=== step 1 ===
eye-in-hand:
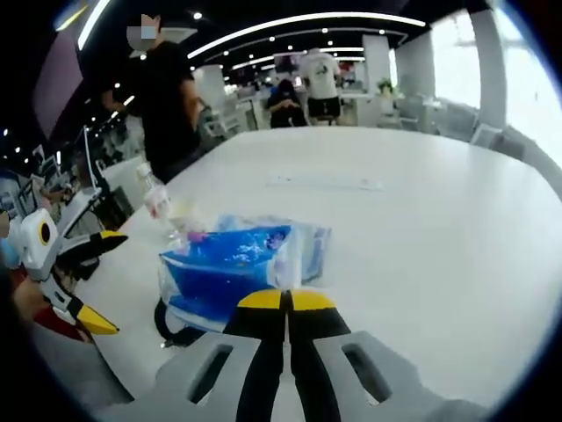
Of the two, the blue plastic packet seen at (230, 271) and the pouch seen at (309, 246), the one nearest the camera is the blue plastic packet.
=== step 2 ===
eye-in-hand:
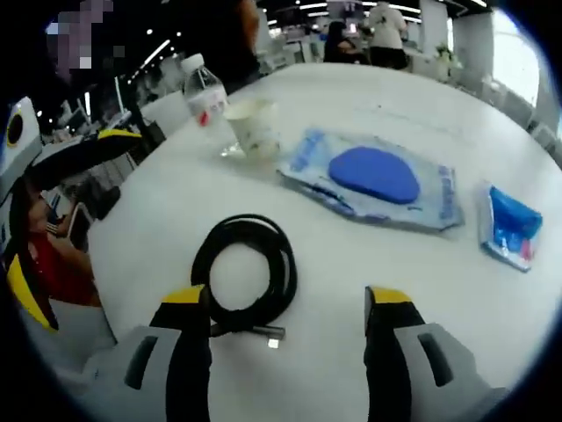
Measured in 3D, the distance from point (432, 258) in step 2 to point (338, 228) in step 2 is 0.100 m.
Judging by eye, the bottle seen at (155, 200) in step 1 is 0.314 m from the camera.
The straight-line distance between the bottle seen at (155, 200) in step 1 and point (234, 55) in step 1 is 5.941 m.
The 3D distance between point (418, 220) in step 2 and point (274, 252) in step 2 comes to 0.141 m.
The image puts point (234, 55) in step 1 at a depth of 4.010 m.
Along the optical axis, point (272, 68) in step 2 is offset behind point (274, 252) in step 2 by 2.143 m.
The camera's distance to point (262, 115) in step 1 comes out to 3.680 m.
